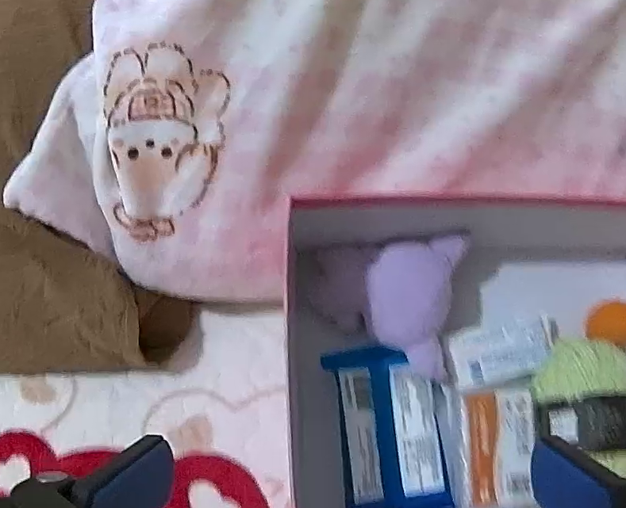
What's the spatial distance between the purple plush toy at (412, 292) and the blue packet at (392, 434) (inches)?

4.0 inches

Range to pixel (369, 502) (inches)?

15.0 inches

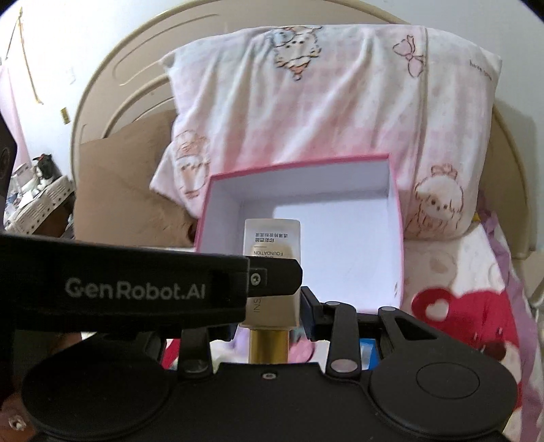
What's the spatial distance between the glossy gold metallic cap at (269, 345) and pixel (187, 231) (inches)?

18.1 inches

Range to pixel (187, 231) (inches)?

21.0 inches

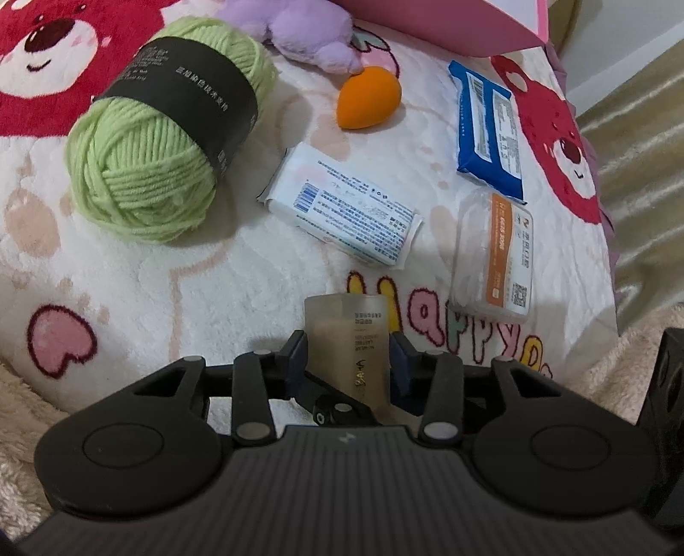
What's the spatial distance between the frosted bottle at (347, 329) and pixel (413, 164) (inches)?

5.1 inches

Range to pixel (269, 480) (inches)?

1.9 inches

